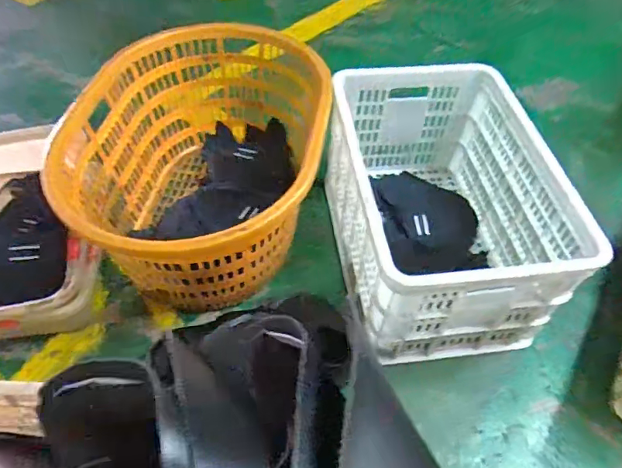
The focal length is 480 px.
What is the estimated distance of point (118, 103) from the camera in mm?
991

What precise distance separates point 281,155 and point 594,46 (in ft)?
3.605

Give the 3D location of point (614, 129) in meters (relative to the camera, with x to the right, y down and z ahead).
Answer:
(0.958, -0.331, 1.500)

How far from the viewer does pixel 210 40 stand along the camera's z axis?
1102mm

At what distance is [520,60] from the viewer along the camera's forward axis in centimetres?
171.9

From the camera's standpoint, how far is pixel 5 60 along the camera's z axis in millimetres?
1518

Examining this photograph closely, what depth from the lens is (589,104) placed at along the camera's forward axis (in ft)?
5.123

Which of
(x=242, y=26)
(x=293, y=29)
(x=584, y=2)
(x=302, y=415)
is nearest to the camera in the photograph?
(x=302, y=415)

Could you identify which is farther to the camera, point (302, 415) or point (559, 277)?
point (559, 277)

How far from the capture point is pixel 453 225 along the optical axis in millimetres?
1060

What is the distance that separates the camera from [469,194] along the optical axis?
1.128 m

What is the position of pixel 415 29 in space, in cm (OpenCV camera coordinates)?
(37.9, -74.2, 172.0)

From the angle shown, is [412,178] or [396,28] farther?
[396,28]

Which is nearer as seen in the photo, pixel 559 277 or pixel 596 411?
pixel 559 277

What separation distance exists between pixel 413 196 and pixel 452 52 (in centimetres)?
82.7

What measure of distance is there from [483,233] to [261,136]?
1.923 ft

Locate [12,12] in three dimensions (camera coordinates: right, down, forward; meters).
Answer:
(-0.955, -0.708, 1.522)

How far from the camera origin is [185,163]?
1.199m

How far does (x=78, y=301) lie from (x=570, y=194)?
0.866 m

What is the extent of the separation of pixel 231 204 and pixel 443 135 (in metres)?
0.537

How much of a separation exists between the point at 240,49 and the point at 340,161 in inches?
14.93

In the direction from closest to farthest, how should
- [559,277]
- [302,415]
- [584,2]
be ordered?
[302,415], [559,277], [584,2]

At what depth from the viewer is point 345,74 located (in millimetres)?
993
